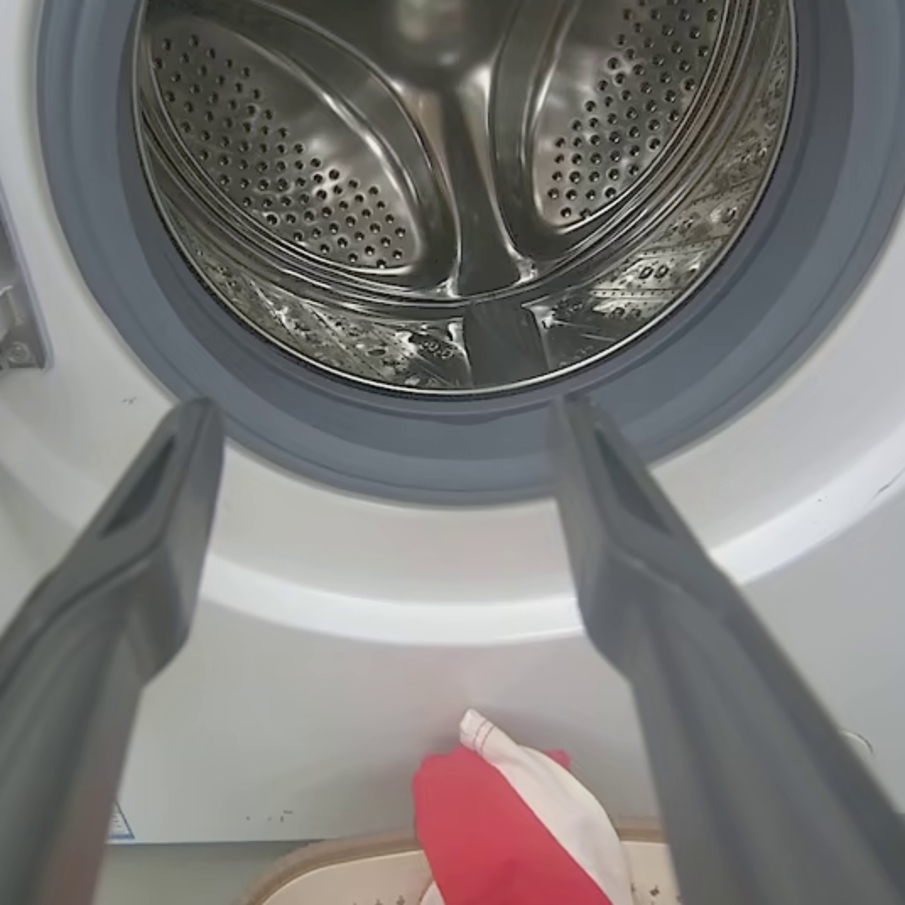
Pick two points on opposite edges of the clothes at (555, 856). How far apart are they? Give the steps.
Physical span: about 10.6 cm
Edges: (426, 856), (627, 856)
Span in pixels = 627 - 426 = 201 px
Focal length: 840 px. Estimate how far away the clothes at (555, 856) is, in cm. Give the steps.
Distance from the camera = focal length * physical span / span in pixels = 840 * 10.6 / 201 = 44.3 cm
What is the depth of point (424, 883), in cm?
45.3
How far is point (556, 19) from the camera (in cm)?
65.9
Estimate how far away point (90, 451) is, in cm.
40.1
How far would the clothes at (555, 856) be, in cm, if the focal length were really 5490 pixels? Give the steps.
Distance from the camera = focal length * physical span / span in pixels = 5490 * 10.6 / 201 = 289.5 cm
